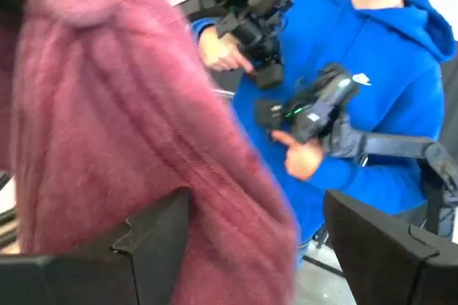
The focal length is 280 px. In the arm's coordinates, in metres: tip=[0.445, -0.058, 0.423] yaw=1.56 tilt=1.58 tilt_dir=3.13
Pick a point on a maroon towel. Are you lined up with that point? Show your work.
Maroon towel: at (113, 130)
Where the gripper would land if lowered vertically: (261, 210)
Gap right in the picture ≈ -0.062 m
Gap up in the picture ≈ 0.003 m
Picture right, in the arm's axes = (cos(yaw), sin(yaw)) = (cos(1.56), sin(1.56)) = (0.011, 1.000)
Picture up, in the arm's axes = (-sin(yaw), cos(yaw)) = (-1.000, 0.011)
Move = gap right × picture right + gap up × picture up = -0.062 × (0.011, 1.000) + 0.003 × (-1.000, 0.011) = (-0.004, -0.062) m
Target = tip + move = (0.445, -0.058) + (-0.004, -0.062) = (0.441, -0.120) m
Distance to move = √((-0.004)² + (-0.062)²) = 0.062 m
Lined up (within 0.02 m)? 0.062 ≥ 0.02, so no
